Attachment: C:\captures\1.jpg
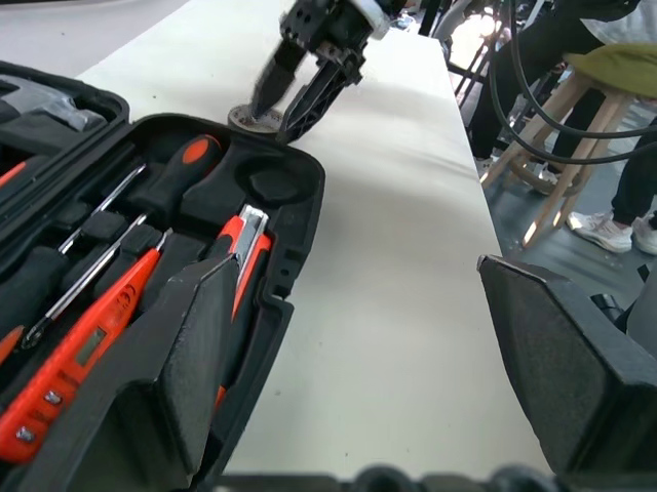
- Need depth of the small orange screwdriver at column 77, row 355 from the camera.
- 0.162 metres or so.
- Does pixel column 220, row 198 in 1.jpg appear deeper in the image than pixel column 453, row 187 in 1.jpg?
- nope
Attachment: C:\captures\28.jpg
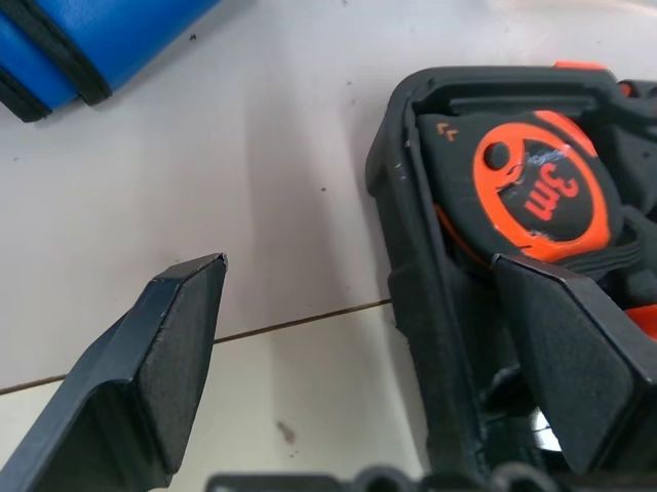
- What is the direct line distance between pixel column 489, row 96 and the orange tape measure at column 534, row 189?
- approx 0.034 metres
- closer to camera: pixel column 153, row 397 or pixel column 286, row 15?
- Pixel column 153, row 397 is in front.
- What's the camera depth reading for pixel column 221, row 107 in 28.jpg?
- The camera is 0.135 metres from pixel column 221, row 107 in 28.jpg.
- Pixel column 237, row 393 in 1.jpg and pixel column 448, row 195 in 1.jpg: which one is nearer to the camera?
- Pixel column 237, row 393 in 1.jpg is closer.
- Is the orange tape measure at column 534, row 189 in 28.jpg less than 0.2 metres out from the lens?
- yep
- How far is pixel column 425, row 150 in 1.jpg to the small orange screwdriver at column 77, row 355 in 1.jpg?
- Approximately 0.331 metres.
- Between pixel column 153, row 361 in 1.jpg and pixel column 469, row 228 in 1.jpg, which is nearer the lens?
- I'd say pixel column 153, row 361 in 1.jpg.
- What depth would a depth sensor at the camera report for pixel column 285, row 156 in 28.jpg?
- About 0.135 metres.
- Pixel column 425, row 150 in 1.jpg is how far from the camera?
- Looks like 0.392 metres.
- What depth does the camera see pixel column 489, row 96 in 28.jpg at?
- Depth: 0.129 metres.
